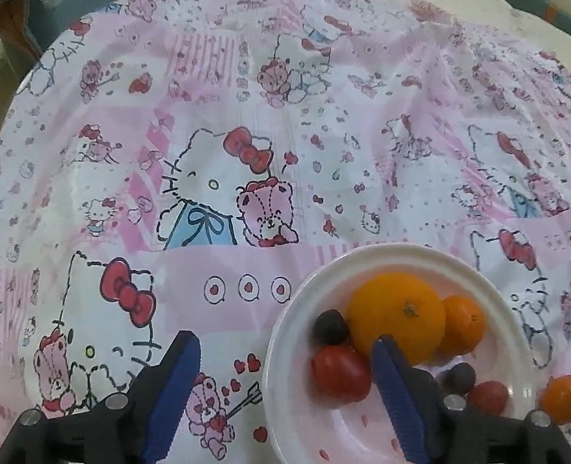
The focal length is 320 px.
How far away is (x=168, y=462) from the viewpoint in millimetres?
135

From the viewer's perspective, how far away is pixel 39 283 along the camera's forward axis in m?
0.187

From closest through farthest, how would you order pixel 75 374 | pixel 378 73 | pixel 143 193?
pixel 75 374, pixel 143 193, pixel 378 73

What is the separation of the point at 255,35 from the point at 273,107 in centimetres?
15.3

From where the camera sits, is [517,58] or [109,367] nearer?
[109,367]

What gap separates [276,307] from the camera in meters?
0.202

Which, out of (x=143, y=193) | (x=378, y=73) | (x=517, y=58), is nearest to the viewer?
(x=143, y=193)

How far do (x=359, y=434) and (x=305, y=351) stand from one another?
66 mm

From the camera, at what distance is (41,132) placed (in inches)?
9.57

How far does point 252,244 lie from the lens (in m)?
0.224

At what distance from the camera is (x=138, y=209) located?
0.223m

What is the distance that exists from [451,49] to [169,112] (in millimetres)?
435

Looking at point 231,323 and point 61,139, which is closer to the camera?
point 231,323

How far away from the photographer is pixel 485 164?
30.1 centimetres

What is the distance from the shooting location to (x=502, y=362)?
18.6 cm

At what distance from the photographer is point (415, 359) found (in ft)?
0.547

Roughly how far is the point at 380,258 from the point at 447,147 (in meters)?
0.182

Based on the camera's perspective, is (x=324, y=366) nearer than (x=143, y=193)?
Yes

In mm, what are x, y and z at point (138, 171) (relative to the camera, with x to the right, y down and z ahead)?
(-123, -52, 245)

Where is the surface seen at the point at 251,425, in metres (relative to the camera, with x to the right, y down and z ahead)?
(-0.020, 0.114, 0.164)

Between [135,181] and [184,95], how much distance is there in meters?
0.132

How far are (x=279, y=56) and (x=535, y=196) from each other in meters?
0.347

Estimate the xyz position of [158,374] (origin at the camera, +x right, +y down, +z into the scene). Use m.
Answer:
(-0.038, 0.042, 0.084)
